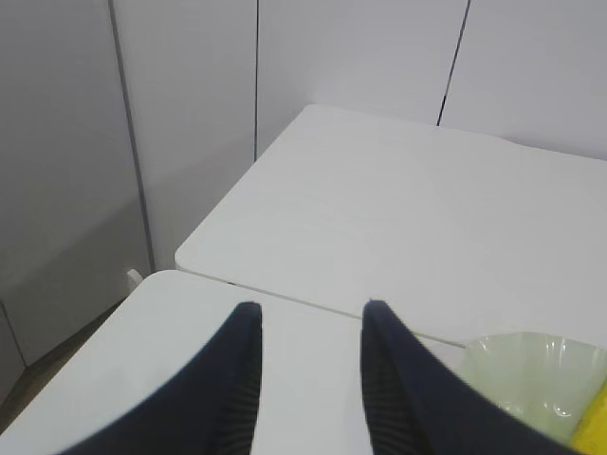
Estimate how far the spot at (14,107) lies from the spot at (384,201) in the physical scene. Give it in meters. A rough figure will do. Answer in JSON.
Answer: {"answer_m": 0.70}
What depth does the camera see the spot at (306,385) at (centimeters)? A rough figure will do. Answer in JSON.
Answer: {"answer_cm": 41}
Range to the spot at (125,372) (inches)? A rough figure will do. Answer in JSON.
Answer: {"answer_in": 16}
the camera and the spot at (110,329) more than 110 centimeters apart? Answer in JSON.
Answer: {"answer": false}
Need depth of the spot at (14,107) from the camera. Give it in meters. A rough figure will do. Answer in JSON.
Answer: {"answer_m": 0.87}
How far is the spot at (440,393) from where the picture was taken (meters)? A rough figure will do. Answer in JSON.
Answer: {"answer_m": 0.08}
